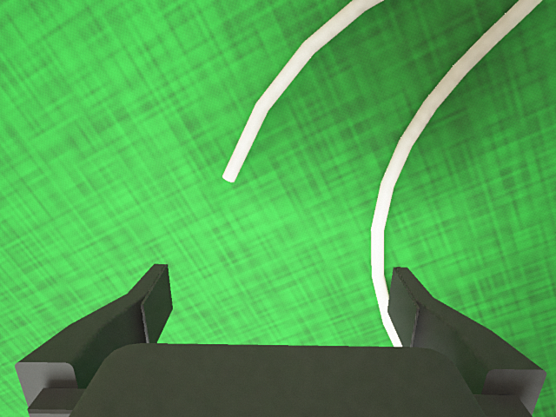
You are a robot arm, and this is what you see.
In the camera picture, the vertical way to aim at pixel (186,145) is up.
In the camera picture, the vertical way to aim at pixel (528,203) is up.
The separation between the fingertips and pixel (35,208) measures 12.8 cm.
